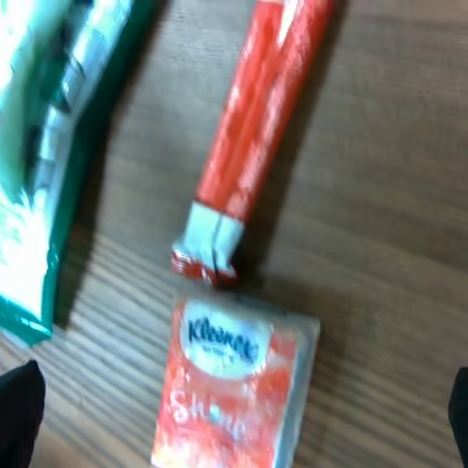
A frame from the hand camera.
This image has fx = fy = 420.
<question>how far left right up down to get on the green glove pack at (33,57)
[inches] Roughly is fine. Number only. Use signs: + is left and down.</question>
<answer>[4, -3]</answer>
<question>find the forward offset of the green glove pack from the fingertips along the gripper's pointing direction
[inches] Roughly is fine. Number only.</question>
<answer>5</answer>
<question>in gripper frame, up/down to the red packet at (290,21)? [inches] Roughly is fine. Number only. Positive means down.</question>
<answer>-3</answer>
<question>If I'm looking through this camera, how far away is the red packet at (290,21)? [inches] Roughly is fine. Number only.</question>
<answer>6</answer>
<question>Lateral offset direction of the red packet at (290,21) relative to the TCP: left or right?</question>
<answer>right</answer>
